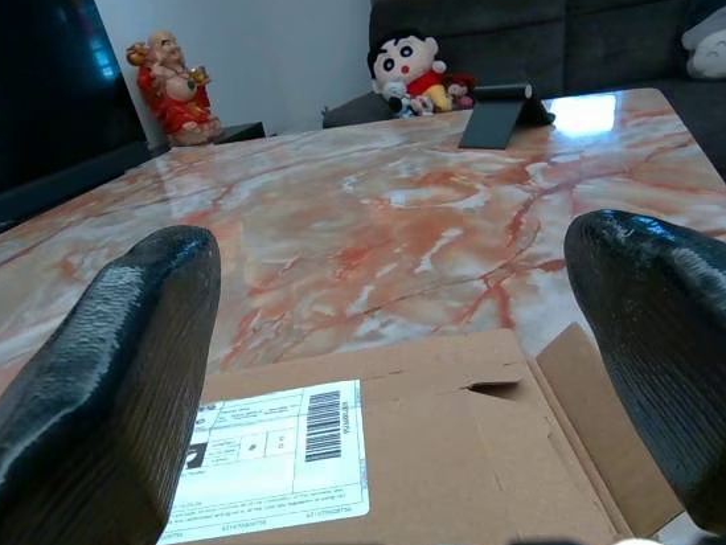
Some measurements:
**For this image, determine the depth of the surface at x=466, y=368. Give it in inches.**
10.4 inches

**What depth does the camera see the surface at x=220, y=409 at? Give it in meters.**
0.264 meters

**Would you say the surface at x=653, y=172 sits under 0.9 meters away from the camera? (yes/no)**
Yes

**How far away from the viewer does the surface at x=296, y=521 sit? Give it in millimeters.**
195 millimeters

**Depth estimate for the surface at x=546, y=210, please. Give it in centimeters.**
42.7 centimeters

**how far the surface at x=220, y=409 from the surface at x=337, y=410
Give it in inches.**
2.5 inches

